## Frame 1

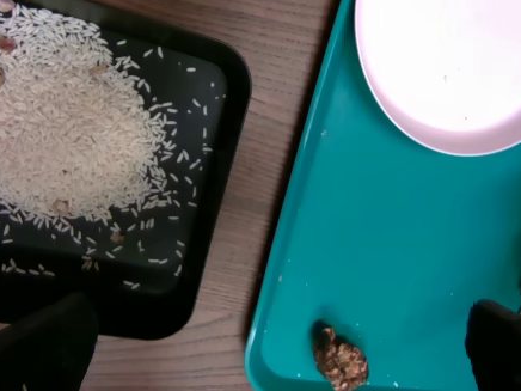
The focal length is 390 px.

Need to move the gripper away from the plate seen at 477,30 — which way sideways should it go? left
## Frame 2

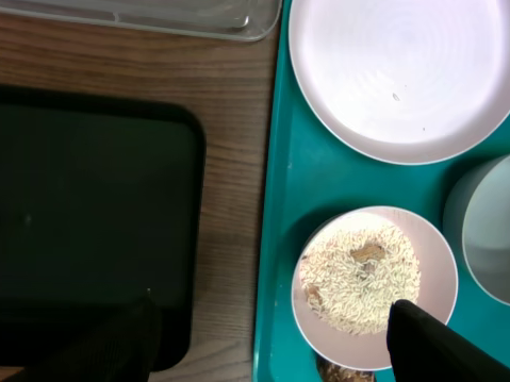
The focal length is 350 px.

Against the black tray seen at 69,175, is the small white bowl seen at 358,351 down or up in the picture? down
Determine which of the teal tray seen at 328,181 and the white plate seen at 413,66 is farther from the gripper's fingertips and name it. white plate
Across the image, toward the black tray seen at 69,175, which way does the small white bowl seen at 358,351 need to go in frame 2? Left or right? left
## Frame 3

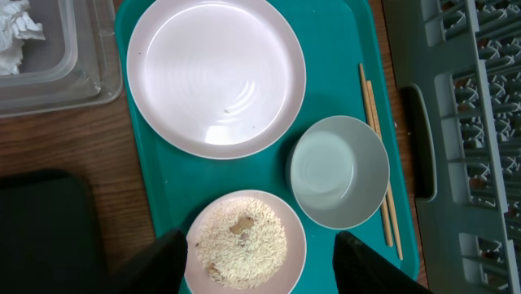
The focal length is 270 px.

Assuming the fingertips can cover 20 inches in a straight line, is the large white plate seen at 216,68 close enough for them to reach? Yep
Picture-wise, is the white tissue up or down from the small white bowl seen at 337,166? up
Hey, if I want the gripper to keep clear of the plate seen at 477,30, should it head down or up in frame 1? down
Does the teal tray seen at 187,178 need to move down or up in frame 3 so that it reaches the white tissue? up
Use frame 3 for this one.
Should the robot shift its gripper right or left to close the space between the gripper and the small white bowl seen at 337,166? right
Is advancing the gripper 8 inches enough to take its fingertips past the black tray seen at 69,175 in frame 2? Yep
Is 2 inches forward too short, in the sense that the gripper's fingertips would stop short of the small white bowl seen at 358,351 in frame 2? Yep
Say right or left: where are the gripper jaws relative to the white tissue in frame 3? right
